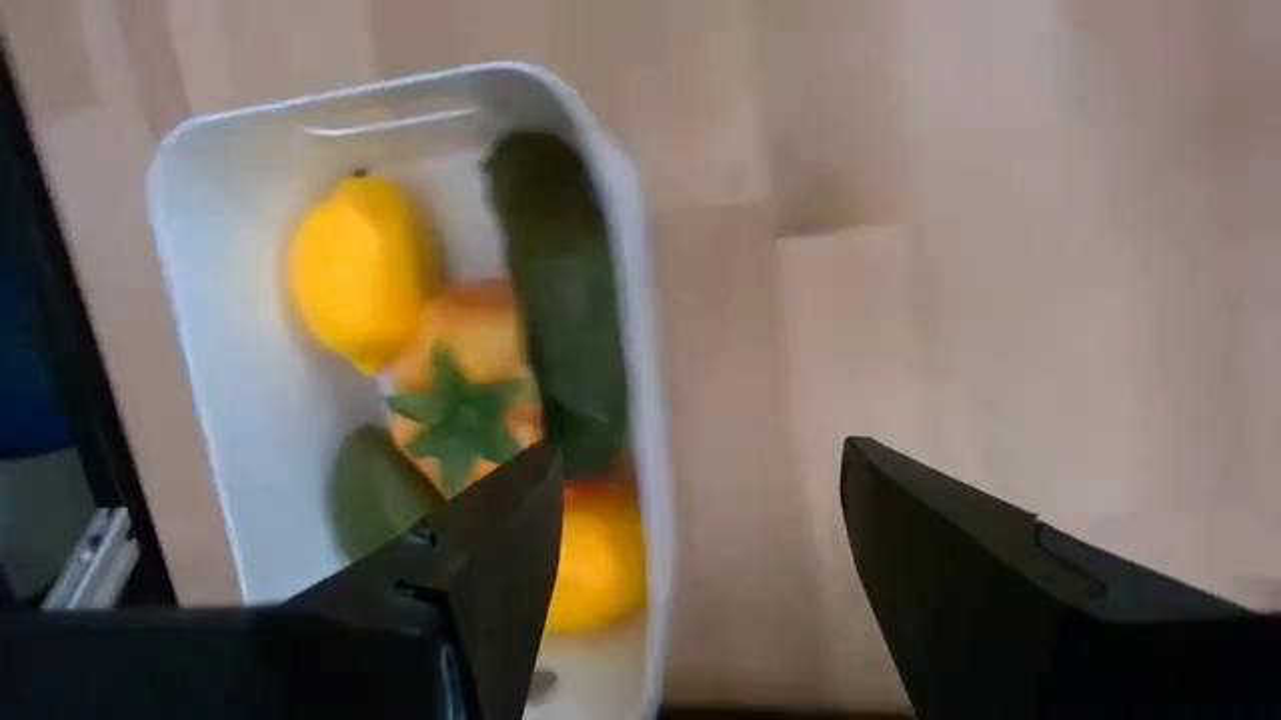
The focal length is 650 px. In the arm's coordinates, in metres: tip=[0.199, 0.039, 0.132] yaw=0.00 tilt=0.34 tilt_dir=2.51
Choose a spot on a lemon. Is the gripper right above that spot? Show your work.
Lemon: at (363, 259)
Spot straight below the gripper: (766, 355)
Offset right in the image ≈ -0.130 m
Offset up in the image ≈ 0.035 m
Image right, in the arm's axes = (cos(yaw), sin(yaw)) = (cos(0.00), sin(0.00)) = (1.000, 0.000)
Image up, in the arm's axes = (-sin(yaw), cos(yaw)) = (0.000, 1.000)
Move = offset right · image right + offset up · image up = -0.130 · (1.000, 0.000) + 0.035 · (0.000, 1.000) = (-0.130, 0.035) m
New position = tip + move = (0.199, 0.039) + (-0.130, 0.035) = (0.069, 0.074) m
Distance to move = √((-0.130)² + 0.035²) = 0.135 m
Lined up (within 0.02 m)? 0.135 ≥ 0.02, so no
